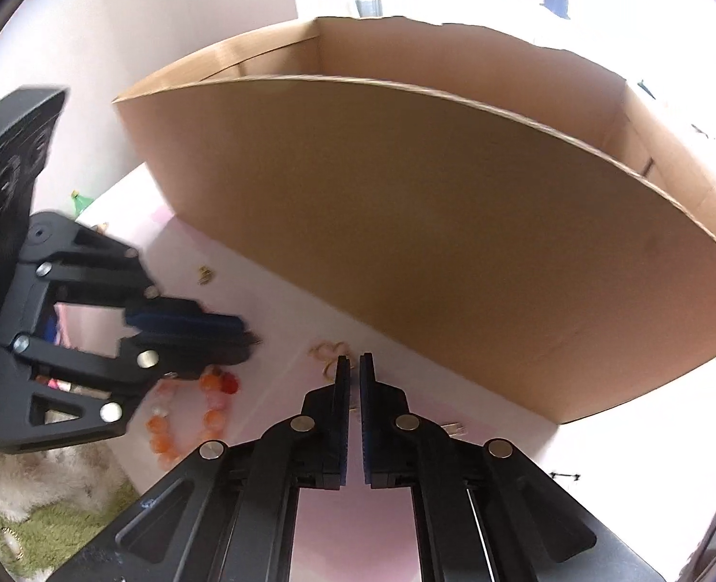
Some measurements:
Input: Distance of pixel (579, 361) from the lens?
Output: Approximately 0.071 m
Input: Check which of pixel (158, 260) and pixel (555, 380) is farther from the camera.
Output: Pixel (158, 260)
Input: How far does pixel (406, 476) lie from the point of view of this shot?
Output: Approximately 0.060 m
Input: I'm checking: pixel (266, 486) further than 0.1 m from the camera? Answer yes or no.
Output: No
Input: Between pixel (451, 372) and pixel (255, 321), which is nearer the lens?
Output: Pixel (451, 372)
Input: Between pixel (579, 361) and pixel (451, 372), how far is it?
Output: Approximately 0.061 m
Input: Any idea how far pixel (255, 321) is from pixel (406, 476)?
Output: Approximately 0.111 m
